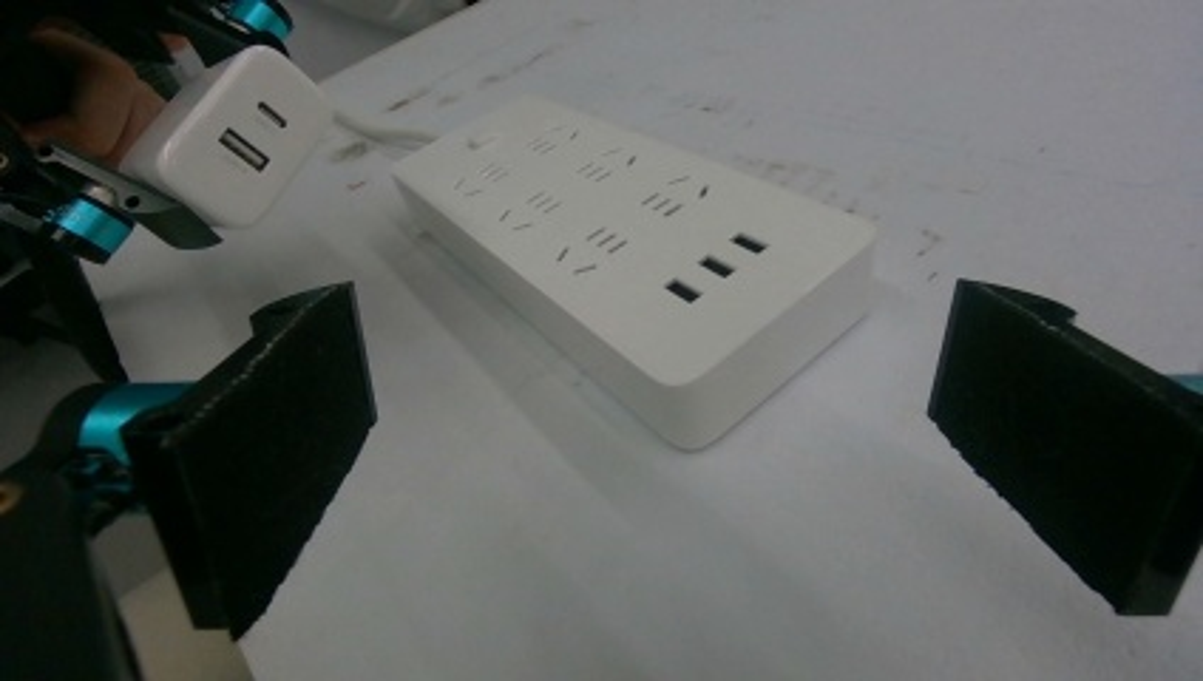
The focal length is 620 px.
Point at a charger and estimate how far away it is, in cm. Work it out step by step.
Pixel: (228, 143)
Endpoints: (183, 201), (285, 60)
Span in pixels = sqrt((285 - 183)^2 + (201 - 60)^2) = 174 px
Real span: about 4.6 cm
Distance = focal length * real span / span in pixels = 620 * 4.6 / 174 = 16.4 cm
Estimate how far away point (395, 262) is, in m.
0.29
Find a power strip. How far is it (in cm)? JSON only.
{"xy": [688, 276], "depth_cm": 18.9}
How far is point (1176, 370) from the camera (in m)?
0.16
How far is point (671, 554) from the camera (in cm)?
15.9
